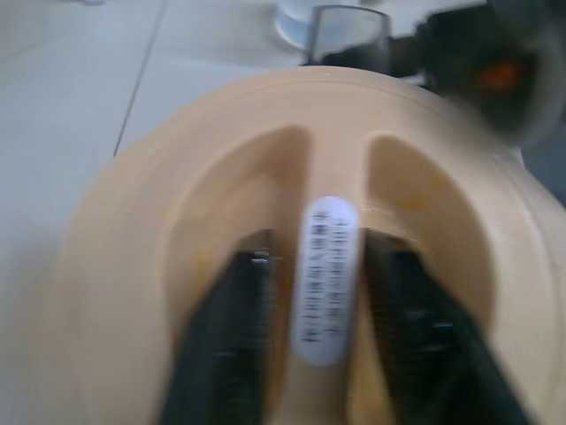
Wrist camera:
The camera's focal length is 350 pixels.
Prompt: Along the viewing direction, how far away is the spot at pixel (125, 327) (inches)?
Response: 3 inches

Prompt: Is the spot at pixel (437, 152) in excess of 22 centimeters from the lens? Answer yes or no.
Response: No

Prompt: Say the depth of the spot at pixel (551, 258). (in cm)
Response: 10 centimeters

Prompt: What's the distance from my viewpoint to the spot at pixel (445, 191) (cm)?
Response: 10 centimeters

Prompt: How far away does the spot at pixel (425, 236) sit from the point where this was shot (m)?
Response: 0.11 meters

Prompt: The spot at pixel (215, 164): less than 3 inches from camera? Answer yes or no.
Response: No

